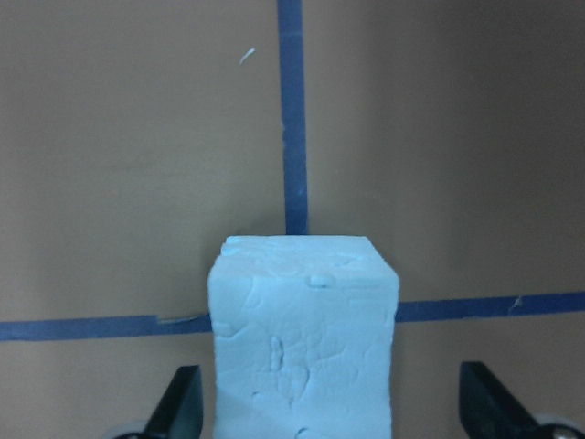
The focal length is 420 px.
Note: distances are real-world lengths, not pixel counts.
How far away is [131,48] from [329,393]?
0.496ft

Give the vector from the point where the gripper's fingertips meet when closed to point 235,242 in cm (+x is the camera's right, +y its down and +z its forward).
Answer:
(-3.7, -4.9, 1.3)

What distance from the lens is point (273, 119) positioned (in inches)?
7.03

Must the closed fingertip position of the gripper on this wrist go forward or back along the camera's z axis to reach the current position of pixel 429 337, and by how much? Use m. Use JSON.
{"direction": "forward", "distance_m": 0.039}

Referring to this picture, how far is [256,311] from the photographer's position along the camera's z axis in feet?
0.428

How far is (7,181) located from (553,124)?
235 millimetres

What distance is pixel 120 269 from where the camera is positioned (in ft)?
0.618

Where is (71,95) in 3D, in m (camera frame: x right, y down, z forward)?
(-0.092, -0.052, 0.174)

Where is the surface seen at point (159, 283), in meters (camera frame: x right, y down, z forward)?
(-0.061, 0.028, 0.190)

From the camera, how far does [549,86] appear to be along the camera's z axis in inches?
7.08

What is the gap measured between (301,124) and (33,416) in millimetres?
185

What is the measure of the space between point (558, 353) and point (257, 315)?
0.161 meters

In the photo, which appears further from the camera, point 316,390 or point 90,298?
point 90,298

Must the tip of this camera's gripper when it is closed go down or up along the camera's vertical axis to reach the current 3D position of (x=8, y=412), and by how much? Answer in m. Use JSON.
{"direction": "down", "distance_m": 0.033}

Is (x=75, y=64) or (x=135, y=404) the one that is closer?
(x=75, y=64)

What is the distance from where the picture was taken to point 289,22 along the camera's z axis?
17.1 cm

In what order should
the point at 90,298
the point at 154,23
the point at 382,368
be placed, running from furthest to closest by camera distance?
the point at 90,298 → the point at 154,23 → the point at 382,368

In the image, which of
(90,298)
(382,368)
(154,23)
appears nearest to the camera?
(382,368)

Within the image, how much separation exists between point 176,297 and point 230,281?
7.4 centimetres

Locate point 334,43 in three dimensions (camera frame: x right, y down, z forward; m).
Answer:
(0.016, -0.073, 0.174)

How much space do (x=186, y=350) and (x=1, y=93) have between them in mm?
135

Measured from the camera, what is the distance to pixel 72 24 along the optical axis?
0.554 feet

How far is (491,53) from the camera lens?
0.579ft

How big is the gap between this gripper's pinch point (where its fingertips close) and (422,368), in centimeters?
6.6

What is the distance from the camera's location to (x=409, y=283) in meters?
0.194

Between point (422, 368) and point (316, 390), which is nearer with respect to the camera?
point (316, 390)

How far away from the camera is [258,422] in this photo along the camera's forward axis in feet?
0.448
